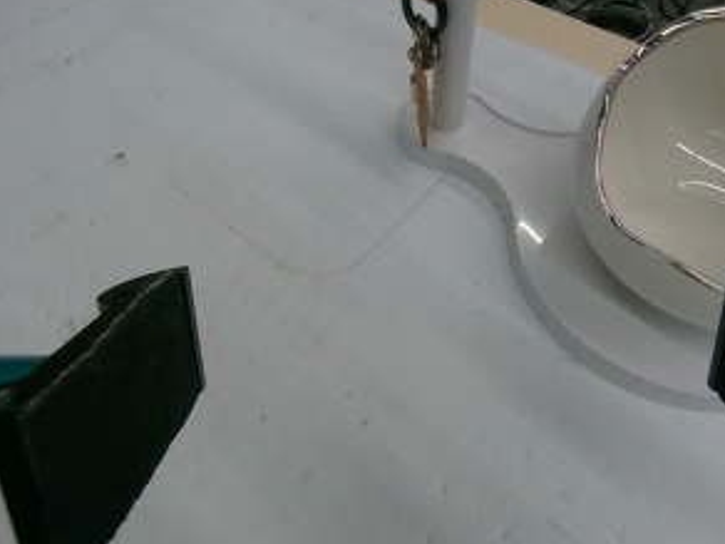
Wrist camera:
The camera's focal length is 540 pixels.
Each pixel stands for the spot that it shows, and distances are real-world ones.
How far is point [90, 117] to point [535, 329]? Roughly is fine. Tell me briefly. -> Around 303 millimeters.
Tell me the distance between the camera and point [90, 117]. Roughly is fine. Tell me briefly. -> Approximately 354 millimeters.
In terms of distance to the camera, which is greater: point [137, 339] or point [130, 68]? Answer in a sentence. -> That's point [130, 68].
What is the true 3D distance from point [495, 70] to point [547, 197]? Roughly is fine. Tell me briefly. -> Somewhere around 125 millimeters.
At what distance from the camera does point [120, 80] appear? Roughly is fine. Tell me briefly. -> Close to 375 millimeters.
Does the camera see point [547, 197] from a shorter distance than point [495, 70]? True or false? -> True.
